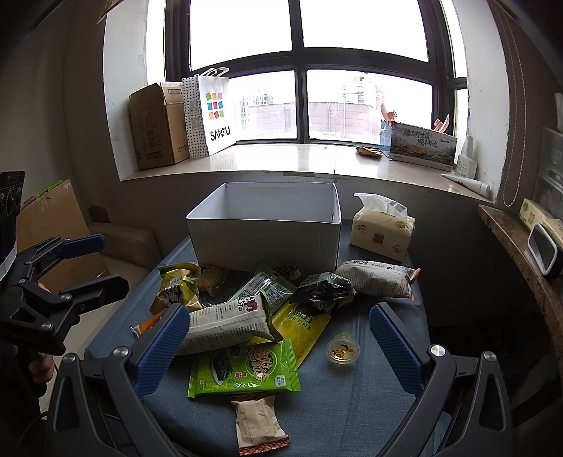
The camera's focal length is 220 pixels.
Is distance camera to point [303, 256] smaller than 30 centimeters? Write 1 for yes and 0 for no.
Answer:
0
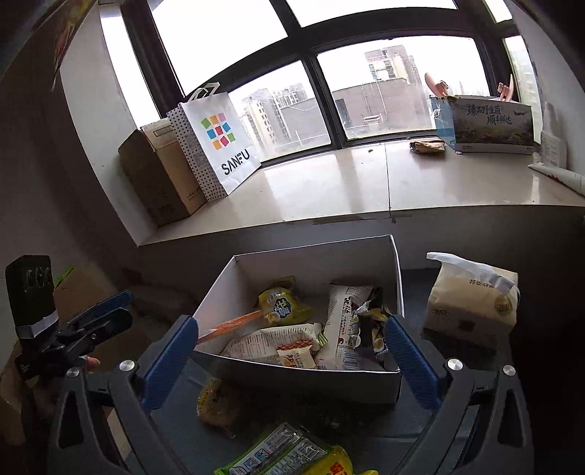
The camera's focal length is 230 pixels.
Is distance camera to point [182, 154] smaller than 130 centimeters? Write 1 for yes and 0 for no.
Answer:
1
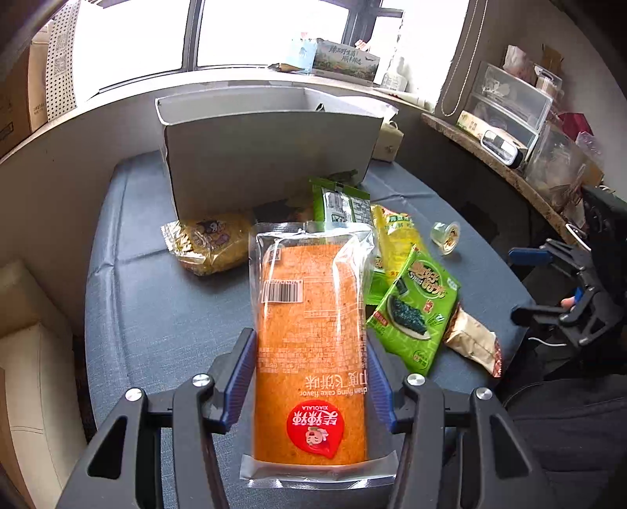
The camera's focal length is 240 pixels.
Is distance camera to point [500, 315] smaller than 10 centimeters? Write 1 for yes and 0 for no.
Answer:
0
